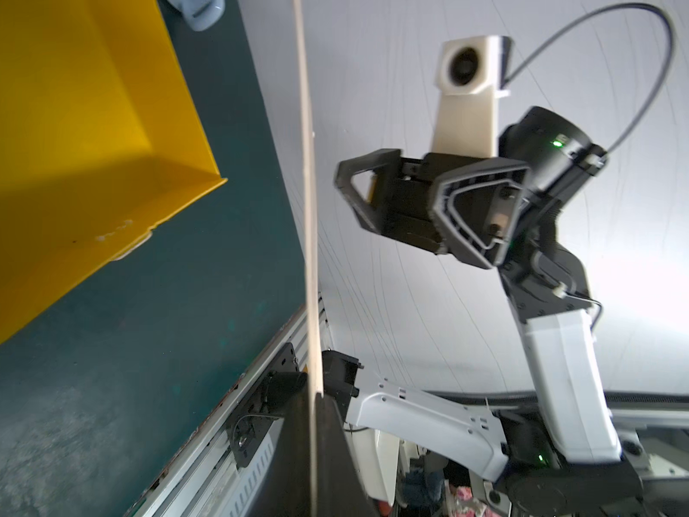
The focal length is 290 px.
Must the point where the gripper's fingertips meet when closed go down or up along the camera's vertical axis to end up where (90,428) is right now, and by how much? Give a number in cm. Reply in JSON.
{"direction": "down", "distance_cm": 8.3}

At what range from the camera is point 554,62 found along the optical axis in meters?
0.538

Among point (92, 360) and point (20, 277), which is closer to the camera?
point (20, 277)

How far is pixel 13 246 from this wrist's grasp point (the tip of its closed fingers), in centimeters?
21.7

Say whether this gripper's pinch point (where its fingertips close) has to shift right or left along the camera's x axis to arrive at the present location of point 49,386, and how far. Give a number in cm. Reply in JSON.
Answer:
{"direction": "left", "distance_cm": 21.3}

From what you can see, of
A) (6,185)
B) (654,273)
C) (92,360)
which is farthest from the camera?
(654,273)

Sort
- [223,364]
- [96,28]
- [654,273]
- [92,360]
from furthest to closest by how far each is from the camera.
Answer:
1. [654,273]
2. [223,364]
3. [92,360]
4. [96,28]

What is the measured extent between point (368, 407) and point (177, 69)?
1.359 feet

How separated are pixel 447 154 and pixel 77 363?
0.335 m

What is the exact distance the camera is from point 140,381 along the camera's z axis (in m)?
0.265

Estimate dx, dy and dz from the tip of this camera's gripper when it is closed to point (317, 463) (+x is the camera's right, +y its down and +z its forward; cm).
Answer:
(0.4, -0.5, -3.0)

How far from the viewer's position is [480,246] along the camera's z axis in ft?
0.685

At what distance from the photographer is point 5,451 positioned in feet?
0.564

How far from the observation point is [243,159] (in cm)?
50.1

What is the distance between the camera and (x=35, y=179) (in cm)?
17.1

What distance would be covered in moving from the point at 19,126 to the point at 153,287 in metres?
0.170

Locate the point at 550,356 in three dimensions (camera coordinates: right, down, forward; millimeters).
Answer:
(195, 87, 303)

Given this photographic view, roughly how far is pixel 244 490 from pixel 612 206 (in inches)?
30.01

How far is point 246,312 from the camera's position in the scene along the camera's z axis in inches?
17.54

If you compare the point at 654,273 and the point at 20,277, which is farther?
the point at 654,273

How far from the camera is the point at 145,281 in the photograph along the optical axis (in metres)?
0.284

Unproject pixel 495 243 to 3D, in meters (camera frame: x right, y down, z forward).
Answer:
(0.102, -0.010, 0.211)

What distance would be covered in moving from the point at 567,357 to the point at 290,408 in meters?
0.313

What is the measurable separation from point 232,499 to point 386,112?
25.96 inches

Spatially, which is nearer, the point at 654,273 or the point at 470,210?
the point at 470,210

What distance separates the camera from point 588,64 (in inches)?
20.87

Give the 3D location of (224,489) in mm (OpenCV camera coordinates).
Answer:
(-149, 266, 348)
